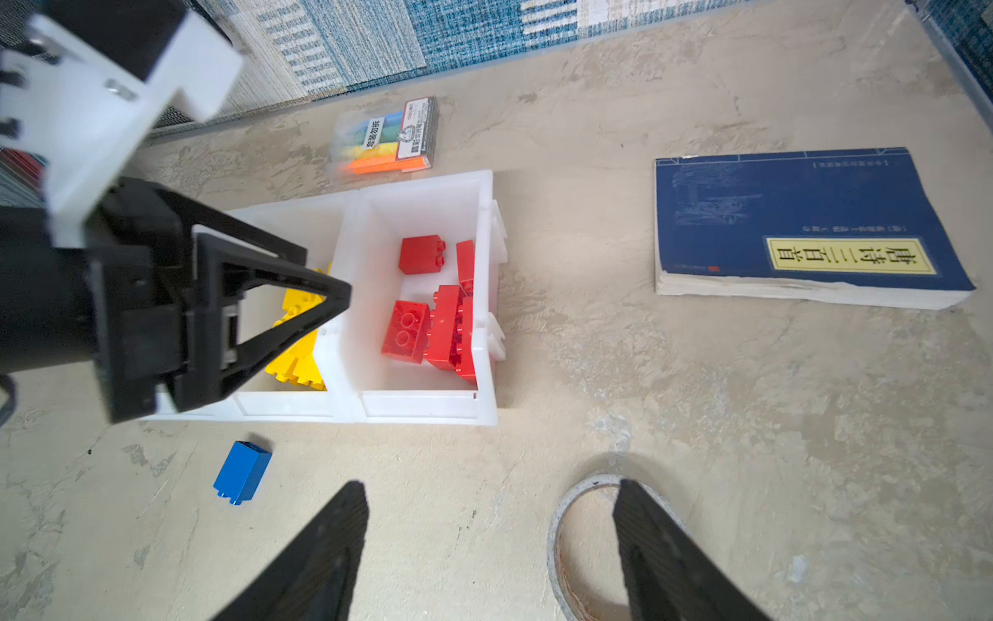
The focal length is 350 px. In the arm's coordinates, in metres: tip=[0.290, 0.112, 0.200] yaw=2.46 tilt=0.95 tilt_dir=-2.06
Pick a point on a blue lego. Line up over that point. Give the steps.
Blue lego: pixel (246, 462)
Where the gripper would land: (551, 494)
Gap right in the picture ≈ -0.266 m
Gap up in the picture ≈ 0.024 m
Picture right, in the arm's axes = (cos(yaw), sin(yaw)) = (cos(2.46), sin(2.46)) = (-0.777, 0.630)
Picture up, in the arm's axes = (-sin(yaw), cos(yaw)) = (-0.630, -0.777)
Move = gap right × picture right + gap up × picture up = -0.266 × (-0.777, 0.630) + 0.024 × (-0.630, -0.777) = (0.192, -0.186) m
Target = tip + move = (0.290, 0.112) + (0.192, -0.186) = (0.482, -0.074) m
Length of the move = √(0.192² + (-0.186)²) = 0.267 m
Lined up before moving (within 0.02 m)? 0.267 ≥ 0.02, so no
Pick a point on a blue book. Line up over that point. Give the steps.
Blue book: pixel (808, 225)
Where the gripper would land: (551, 494)
Gap right in the picture ≈ 0.214 m
Gap up in the picture ≈ 0.174 m
Picture right, in the arm's axes = (cos(yaw), sin(yaw)) = (cos(2.46), sin(2.46)) = (-0.777, 0.630)
Picture up, in the arm's axes = (-sin(yaw), cos(yaw)) = (-0.630, -0.777)
Move = gap right × picture right + gap up × picture up = 0.214 × (-0.777, 0.630) + 0.174 × (-0.630, -0.777) = (-0.276, 0.000) m
Target = tip + move = (0.290, 0.112) + (-0.276, 0.000) = (0.014, 0.112) m
Length of the move = √((-0.276)² + 0.000²) = 0.276 m
Lined up before moving (within 0.02 m)? 0.276 ≥ 0.02, so no
